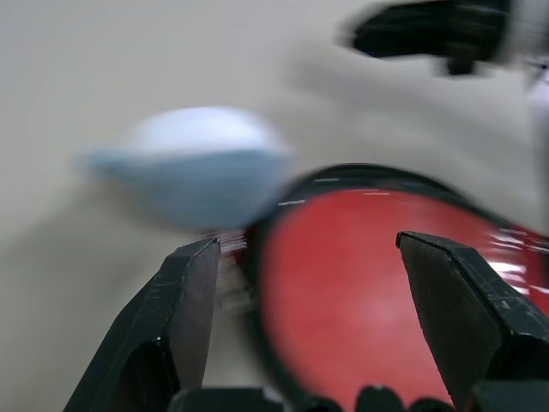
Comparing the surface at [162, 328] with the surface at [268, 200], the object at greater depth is the surface at [268, 200].
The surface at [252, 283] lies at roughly 6.8 inches from the camera.
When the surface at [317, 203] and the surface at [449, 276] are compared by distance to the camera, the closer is the surface at [449, 276].
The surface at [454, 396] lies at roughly 2.8 inches from the camera.
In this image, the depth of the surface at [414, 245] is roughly 3.8 inches.
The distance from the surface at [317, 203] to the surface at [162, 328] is 6.2 inches.
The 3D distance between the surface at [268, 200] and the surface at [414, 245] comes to 4.5 inches.
